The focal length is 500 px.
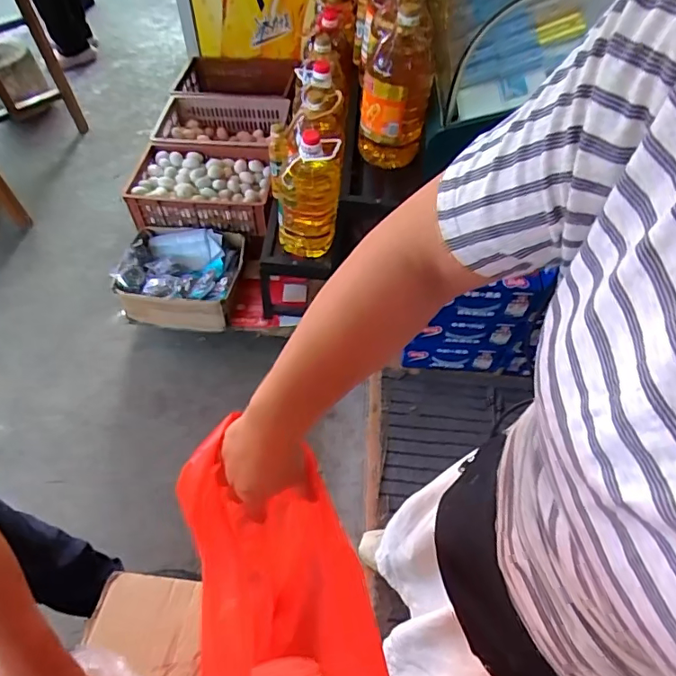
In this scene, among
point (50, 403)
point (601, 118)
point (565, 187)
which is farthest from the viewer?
point (50, 403)

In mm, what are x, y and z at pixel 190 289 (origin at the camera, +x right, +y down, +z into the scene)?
(-444, -145, 1502)

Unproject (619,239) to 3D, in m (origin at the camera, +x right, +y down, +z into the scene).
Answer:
(0.135, -0.047, 0.241)

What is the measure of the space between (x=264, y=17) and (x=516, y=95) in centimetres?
144.0

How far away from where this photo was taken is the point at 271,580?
0.660 meters

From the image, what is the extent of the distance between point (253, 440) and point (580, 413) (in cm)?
26.5

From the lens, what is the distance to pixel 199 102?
1943mm

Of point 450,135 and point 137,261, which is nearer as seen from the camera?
point 450,135

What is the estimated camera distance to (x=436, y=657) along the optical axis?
30.91 inches

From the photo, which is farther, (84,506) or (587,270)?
(84,506)

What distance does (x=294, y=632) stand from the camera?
2.058 feet

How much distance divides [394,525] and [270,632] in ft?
1.171

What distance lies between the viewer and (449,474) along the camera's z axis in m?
0.735

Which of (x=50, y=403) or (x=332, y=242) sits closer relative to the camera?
(x=332, y=242)

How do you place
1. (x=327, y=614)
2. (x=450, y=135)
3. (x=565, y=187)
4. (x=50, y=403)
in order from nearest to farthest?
(x=565, y=187) → (x=327, y=614) → (x=450, y=135) → (x=50, y=403)

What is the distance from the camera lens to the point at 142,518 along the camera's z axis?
1.266 m

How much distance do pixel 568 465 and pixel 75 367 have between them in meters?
1.597

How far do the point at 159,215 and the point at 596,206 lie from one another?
1.569 metres

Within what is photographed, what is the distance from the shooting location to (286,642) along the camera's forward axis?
623mm

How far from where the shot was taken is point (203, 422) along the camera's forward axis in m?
1.418

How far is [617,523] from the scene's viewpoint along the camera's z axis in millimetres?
232

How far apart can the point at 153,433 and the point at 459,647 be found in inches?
39.88

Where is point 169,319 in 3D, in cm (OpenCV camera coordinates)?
(-50.3, -5.5, 149.2)
